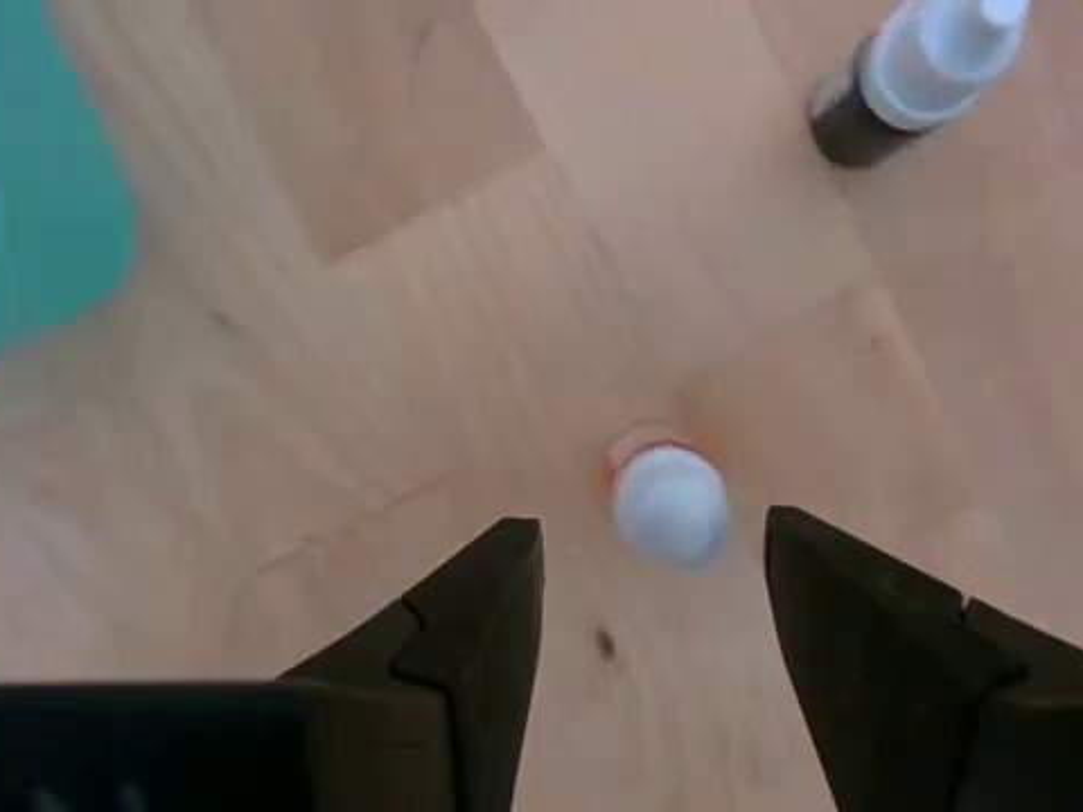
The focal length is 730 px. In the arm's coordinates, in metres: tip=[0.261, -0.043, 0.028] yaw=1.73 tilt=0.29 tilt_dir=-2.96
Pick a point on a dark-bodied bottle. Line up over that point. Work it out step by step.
Dark-bodied bottle: at (910, 82)
Where the gripper would land: (656, 535)
Gap right in the image ≈ 0.036 m
Gap up in the image ≈ 0.066 m
Image right, in the arm's axes = (cos(yaw), sin(yaw)) = (cos(1.73), sin(1.73)) = (-0.159, 0.987)
Image up, in the arm's axes = (-sin(yaw), cos(yaw)) = (-0.987, -0.159)
Move = gap right × image right + gap up × image up = 0.036 × (-0.159, 0.987) + 0.066 × (-0.987, -0.159) = (-0.071, 0.025) m
Target = tip + move = (0.261, -0.043) + (-0.071, 0.025) = (0.190, -0.018) m
Length of the move = √((-0.071)² + 0.025²) = 0.075 m
Lined up before the move (within 0.02 m)? 0.075 ≥ 0.02, so no
